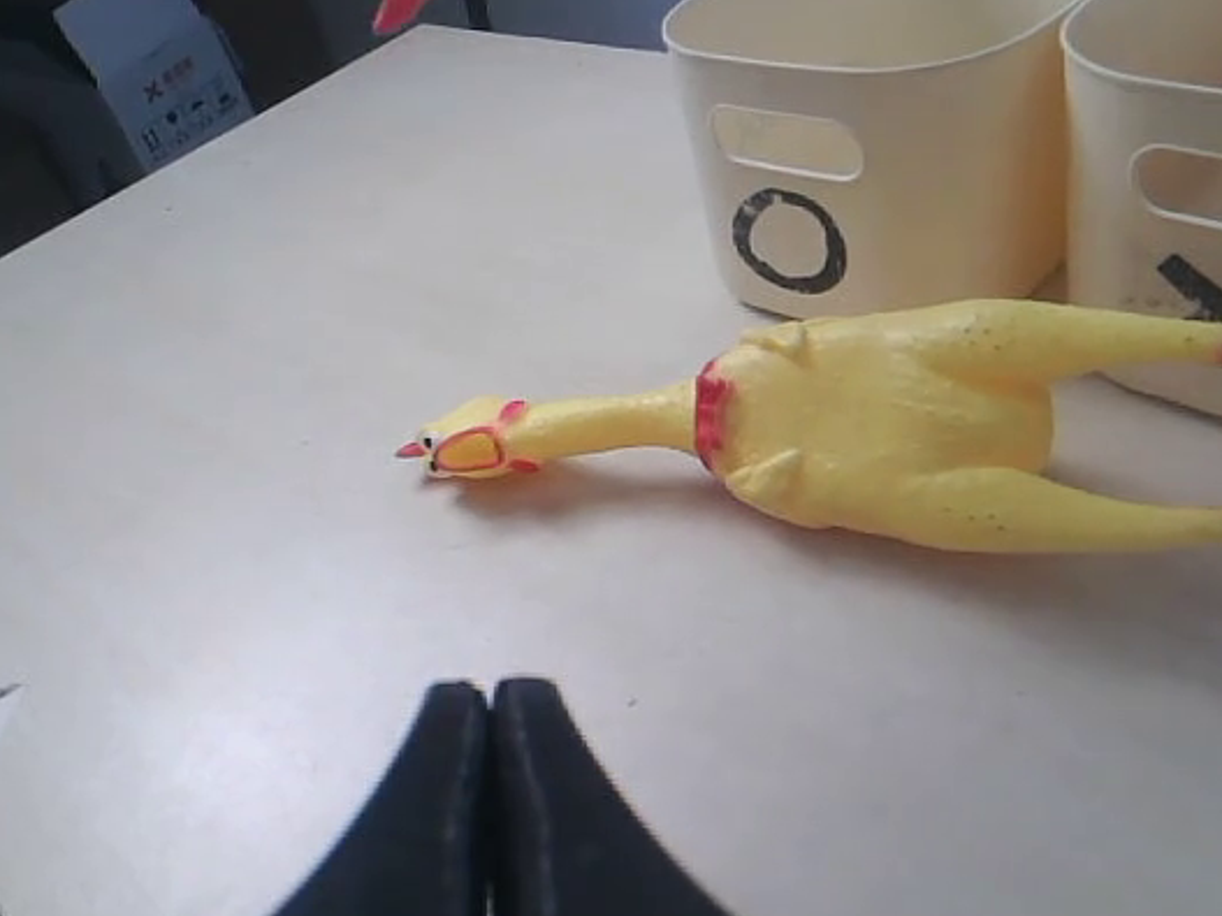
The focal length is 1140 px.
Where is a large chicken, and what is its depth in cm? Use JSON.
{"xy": [866, 413], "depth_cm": 43.2}
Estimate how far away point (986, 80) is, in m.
0.44
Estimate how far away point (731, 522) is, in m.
0.49
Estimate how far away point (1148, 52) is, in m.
0.47
